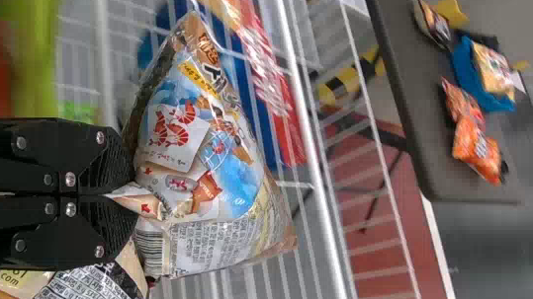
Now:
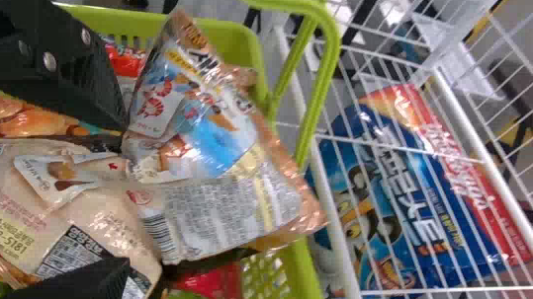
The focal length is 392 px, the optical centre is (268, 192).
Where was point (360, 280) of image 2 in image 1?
hidden
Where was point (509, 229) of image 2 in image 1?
[294, 134]
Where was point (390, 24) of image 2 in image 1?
out of view
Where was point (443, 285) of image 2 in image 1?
hidden
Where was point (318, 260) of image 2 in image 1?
hidden
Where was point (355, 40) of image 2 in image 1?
out of view
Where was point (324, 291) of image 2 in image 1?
hidden
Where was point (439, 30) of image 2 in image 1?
out of view
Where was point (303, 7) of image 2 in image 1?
out of view
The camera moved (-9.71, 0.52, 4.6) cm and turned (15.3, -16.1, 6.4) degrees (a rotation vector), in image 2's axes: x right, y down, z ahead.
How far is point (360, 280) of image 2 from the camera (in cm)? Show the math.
Match in image 1: hidden, so can't triangulate
Estimated depth ≈ 49.0 cm
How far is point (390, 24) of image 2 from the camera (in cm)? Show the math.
Match in image 1: out of view, so can't triangulate
Estimated depth ≈ 294.3 cm
